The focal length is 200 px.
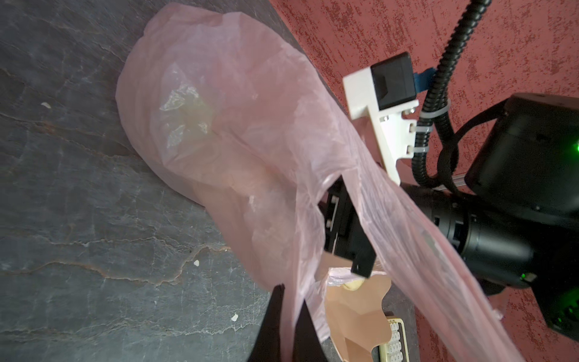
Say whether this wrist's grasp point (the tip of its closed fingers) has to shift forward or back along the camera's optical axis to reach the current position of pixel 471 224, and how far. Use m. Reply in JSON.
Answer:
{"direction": "forward", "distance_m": 0.052}

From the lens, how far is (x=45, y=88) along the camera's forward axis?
178mm

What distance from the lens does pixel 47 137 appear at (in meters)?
0.17

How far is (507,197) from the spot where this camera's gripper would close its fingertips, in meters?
0.15

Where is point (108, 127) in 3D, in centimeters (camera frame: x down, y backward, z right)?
(-4.9, -20.3, -17.9)

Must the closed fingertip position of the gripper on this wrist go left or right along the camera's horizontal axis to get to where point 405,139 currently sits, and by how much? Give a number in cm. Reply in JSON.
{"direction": "right", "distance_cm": 9.5}

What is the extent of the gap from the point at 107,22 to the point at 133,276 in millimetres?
257

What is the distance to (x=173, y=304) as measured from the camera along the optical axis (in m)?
0.21

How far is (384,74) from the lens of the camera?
146 mm

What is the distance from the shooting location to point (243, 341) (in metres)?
0.25

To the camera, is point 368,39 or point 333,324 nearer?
point 333,324

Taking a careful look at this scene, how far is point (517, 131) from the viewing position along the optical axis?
120mm

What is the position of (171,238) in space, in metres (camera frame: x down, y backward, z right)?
(0.059, -0.220, -0.125)

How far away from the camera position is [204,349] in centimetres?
21.7

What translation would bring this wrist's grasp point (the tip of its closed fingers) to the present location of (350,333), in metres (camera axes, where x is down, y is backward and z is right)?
(0.209, -0.273, 0.116)

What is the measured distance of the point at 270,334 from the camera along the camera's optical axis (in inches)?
2.61

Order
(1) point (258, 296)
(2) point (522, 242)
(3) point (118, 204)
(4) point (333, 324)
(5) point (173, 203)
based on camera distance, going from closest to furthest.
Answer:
(2) point (522, 242) → (3) point (118, 204) → (5) point (173, 203) → (1) point (258, 296) → (4) point (333, 324)

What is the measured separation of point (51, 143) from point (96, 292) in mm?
124

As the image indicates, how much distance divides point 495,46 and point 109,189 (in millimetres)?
793

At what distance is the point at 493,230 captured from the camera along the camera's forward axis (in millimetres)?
144

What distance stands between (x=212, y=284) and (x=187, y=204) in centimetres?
9.2

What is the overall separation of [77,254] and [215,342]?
0.16m

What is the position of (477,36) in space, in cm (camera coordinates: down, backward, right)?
(-31.7, -48.2, 45.1)

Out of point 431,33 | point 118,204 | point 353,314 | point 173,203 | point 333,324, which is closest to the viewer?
point 118,204

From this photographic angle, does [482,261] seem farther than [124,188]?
No

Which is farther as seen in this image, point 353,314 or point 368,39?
point 368,39

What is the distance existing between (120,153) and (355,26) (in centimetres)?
57.8
